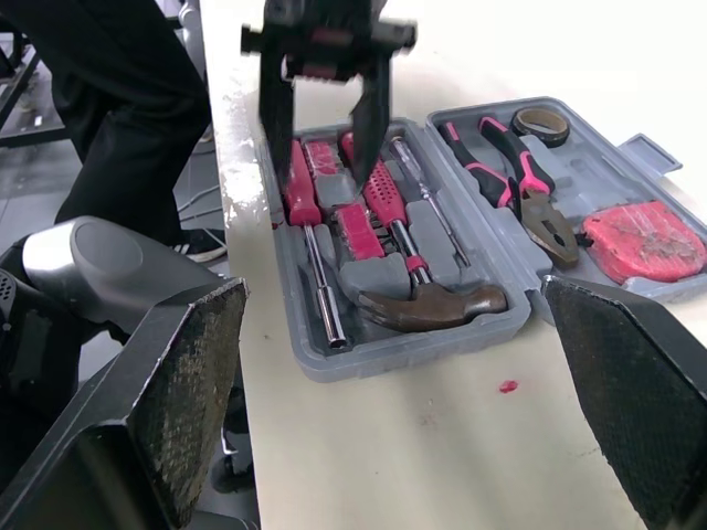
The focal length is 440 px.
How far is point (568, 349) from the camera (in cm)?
9.3
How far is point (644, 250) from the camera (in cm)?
23.9
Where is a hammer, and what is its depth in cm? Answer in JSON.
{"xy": [435, 308], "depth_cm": 21.7}
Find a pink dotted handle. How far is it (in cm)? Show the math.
Position in the image: (301, 201)
Edge pixels: (286, 185), (312, 181)
Span in pixels = sqrt((312 - 286)**2 + (185 - 181)**2) = 26 px
True span ~ 1.7 cm
Distance from the camera = focal length * true span / span in pixels = 440 * 1.7 / 26 = 28.8 cm
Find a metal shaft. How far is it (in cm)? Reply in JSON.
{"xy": [325, 295], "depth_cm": 22.7}
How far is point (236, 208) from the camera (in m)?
0.30
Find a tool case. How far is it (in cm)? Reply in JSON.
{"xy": [598, 176], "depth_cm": 29.2}
